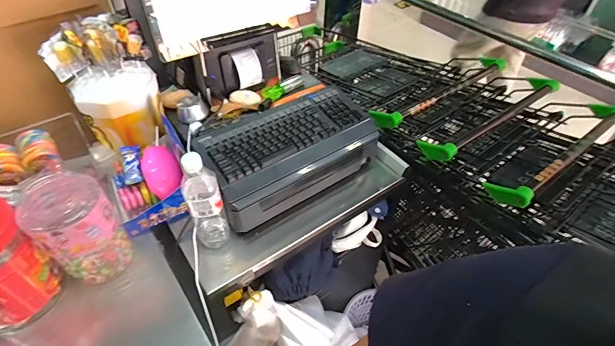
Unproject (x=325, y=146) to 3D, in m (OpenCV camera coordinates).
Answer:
(0.041, -0.060, 0.819)

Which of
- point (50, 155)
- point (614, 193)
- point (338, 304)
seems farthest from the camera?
point (338, 304)

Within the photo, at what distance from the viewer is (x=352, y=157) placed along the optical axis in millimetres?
873

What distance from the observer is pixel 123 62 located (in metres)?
0.769

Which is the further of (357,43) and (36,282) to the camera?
(357,43)

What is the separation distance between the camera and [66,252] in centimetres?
60.6

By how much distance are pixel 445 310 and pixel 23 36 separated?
90.0 centimetres

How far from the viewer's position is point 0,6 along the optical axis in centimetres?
67.3

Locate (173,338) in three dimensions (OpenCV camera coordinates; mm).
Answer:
(-230, 284, 609)

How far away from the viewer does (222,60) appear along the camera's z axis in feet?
2.670

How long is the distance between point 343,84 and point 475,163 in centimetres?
51.2

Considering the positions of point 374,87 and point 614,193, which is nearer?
point 614,193

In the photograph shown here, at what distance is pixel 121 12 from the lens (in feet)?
2.687

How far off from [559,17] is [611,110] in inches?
70.67

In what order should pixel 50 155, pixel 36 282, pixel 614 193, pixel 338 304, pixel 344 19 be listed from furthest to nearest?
pixel 344 19 → pixel 338 304 → pixel 614 193 → pixel 50 155 → pixel 36 282

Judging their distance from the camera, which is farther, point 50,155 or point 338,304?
point 338,304

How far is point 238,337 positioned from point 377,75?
37.24 inches

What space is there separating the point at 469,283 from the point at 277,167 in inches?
22.23

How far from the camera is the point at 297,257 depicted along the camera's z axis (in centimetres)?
81.3

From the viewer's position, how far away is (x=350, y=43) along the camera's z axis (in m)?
1.600

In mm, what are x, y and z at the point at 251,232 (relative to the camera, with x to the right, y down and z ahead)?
(-122, 130, 771)

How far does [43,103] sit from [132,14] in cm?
28.6

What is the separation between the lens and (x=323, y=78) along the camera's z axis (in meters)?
1.271
